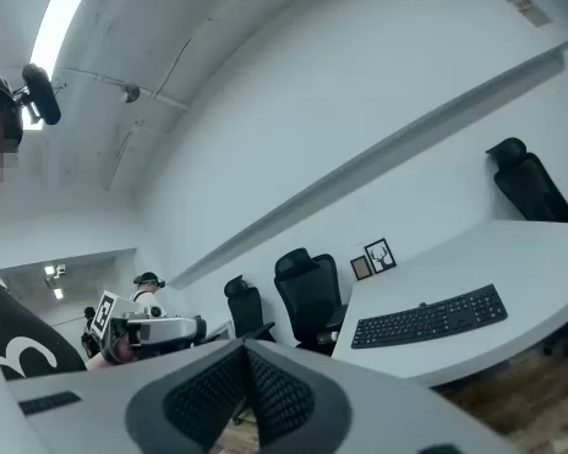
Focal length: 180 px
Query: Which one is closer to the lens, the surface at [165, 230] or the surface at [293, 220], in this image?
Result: the surface at [293, 220]
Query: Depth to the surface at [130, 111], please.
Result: ~149 centimeters
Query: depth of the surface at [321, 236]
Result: ~139 centimeters
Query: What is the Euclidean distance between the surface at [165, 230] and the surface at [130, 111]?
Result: ~148 centimeters
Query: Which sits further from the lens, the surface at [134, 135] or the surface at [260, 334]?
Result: the surface at [134, 135]
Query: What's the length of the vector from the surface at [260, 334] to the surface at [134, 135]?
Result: ~246 centimeters
